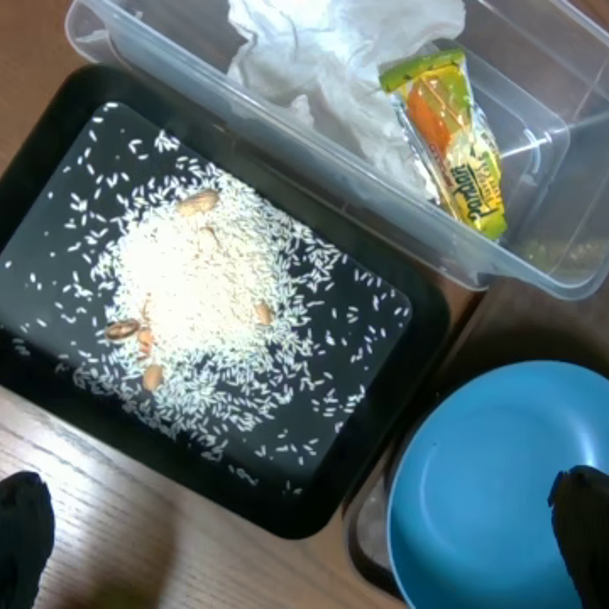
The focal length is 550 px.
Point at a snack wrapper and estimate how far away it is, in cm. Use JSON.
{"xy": [427, 85], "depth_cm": 32.9}
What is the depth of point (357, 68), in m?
0.321
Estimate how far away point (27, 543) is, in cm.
8.8
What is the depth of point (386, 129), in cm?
33.4
